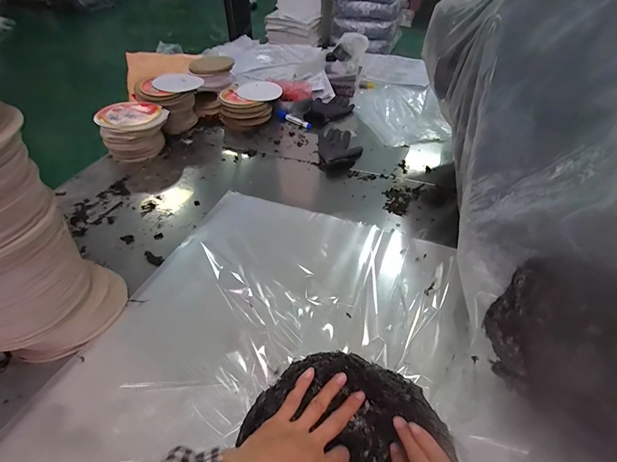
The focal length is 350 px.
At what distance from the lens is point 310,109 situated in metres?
1.12

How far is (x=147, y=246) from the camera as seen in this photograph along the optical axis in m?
0.67

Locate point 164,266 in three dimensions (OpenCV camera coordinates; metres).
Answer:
(-0.260, 0.065, 0.629)

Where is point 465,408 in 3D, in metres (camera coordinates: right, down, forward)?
(0.197, 0.223, 0.436)

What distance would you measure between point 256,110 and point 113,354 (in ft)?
2.47

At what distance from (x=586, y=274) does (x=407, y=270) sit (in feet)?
1.00

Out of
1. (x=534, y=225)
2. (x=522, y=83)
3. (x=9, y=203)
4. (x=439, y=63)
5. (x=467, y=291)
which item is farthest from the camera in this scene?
(x=439, y=63)

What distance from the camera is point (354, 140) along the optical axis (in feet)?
3.26

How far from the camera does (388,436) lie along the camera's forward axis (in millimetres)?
385

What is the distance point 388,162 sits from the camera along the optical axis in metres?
0.93

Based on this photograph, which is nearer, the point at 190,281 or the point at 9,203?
the point at 9,203

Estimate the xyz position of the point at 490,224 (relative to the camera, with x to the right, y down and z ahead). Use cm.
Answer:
(24.0, -0.9, 45.7)

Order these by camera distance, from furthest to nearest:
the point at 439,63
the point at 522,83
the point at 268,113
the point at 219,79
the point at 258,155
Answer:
1. the point at 219,79
2. the point at 268,113
3. the point at 258,155
4. the point at 439,63
5. the point at 522,83

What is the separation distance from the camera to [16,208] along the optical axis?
368mm

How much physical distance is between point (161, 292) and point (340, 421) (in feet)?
1.21

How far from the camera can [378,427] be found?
38.7 cm

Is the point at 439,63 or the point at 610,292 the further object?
the point at 439,63

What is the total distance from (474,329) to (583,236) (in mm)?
160

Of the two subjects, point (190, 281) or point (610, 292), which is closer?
point (610, 292)

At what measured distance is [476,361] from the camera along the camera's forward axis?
0.44m

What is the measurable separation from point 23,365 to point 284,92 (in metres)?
0.91

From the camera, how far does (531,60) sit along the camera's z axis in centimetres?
53.7

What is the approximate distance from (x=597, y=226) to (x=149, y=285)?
627 millimetres
